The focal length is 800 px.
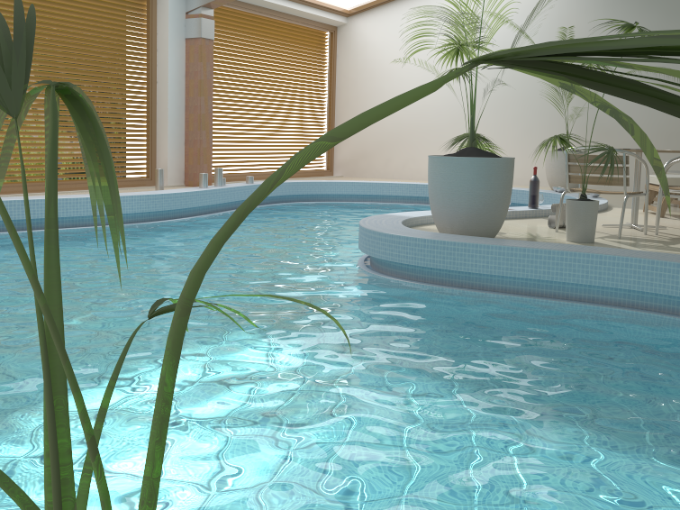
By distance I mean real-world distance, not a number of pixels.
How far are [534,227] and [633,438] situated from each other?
4.62 meters

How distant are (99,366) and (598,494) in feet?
6.91

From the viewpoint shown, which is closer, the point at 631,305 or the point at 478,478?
the point at 478,478

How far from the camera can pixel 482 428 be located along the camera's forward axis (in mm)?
2909

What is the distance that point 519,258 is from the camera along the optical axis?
5.34 metres

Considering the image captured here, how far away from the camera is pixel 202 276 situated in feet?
1.02

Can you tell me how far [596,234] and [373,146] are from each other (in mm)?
9277

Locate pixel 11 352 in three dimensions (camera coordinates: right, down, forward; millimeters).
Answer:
(-1518, 452, 3631)

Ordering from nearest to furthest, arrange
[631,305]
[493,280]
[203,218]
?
[631,305]
[493,280]
[203,218]

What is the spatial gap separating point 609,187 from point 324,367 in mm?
11310

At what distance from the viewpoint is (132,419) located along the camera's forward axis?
285 centimetres

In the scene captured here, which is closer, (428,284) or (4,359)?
(4,359)

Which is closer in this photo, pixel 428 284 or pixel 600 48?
pixel 600 48

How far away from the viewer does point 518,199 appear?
11.9 meters

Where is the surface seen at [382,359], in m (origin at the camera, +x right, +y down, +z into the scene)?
(0.19, 0.49, 3.75)

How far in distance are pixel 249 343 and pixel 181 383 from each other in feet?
2.30

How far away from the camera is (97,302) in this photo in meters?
4.78

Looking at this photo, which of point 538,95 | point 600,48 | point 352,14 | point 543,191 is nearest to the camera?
point 600,48

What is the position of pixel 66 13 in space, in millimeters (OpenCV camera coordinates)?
(-3626, -3191, 10273)

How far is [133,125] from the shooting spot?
1150cm

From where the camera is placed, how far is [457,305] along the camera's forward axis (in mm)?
5059

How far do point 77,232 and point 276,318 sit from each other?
169 inches

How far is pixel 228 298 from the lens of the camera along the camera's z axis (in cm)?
502
